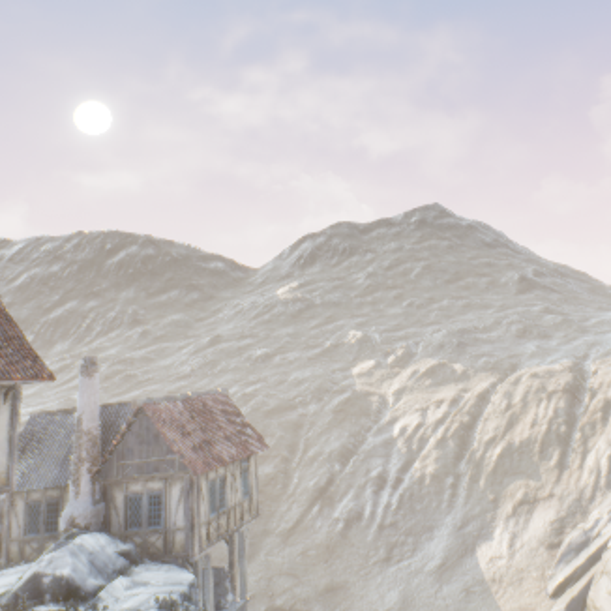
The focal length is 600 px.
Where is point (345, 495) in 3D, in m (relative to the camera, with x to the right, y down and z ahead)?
(3.88, 15.00, 53.05)

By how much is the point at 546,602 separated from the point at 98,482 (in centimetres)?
2587

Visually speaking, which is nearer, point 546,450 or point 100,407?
point 100,407

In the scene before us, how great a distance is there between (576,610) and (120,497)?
2498 centimetres

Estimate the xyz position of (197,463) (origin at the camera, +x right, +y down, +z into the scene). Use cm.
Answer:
(-403, 606, 2686)

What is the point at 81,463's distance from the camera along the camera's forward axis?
1099 inches

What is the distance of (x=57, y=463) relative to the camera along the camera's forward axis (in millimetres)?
30070

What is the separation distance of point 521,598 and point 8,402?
3149 centimetres

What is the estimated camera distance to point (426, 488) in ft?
167

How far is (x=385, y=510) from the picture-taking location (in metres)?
50.4

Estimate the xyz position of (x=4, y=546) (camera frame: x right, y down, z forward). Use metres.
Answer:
(-12.31, 9.70, 30.17)

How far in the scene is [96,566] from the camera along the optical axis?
24.0 metres

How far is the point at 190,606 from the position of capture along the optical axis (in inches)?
837

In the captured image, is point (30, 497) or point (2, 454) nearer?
point (2, 454)

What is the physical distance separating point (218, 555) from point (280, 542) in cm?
452

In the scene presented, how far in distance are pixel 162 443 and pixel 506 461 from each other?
109 ft

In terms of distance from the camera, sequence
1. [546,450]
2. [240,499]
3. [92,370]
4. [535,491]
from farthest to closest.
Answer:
[546,450] → [535,491] → [240,499] → [92,370]

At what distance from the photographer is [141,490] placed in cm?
2760

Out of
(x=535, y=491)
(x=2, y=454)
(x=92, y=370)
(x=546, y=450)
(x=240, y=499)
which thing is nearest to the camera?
(x=2, y=454)

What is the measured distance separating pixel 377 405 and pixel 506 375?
14926 millimetres

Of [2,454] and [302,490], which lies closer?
[2,454]

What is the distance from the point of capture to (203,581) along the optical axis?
99.6 ft

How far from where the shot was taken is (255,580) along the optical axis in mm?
46882
